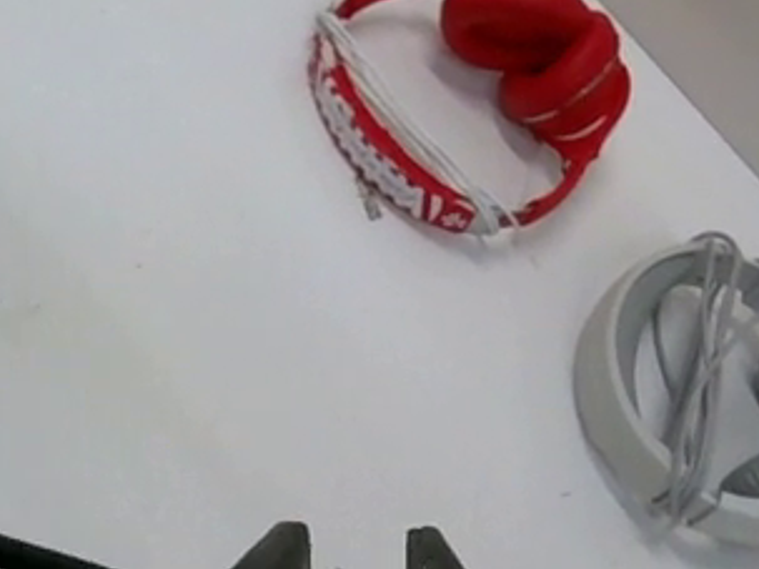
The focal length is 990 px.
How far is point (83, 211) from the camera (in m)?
0.484
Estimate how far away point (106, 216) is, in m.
0.489
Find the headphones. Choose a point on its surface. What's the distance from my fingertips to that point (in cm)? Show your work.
Where the fingertips would meet: at (354, 548), depth ≈ 14.9 cm
Headphones: at (517, 21), depth ≈ 58.5 cm
Forward = object depth - fingertip depth = 58.5 - 14.9 = 43.6 cm
Right of the fingertips ≈ 8.0 cm
Down from the fingertips ≈ -25.8 cm
Straight-line distance = √(forward² + right² + down²) = √(43.6² + 8.0² + (-25.8)²) = 51.3 cm
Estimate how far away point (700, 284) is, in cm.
61.1
